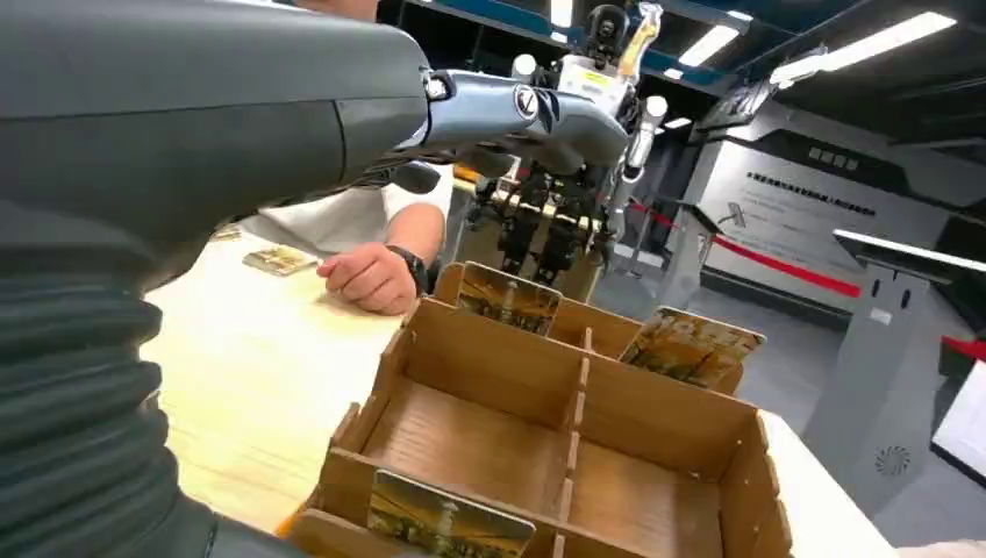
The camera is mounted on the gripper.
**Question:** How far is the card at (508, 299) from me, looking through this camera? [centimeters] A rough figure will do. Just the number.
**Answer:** 28

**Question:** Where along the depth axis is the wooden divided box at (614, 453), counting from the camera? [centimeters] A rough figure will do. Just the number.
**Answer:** 30

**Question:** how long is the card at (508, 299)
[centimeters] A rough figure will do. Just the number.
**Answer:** 5

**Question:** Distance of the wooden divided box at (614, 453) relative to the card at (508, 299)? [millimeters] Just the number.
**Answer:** 114

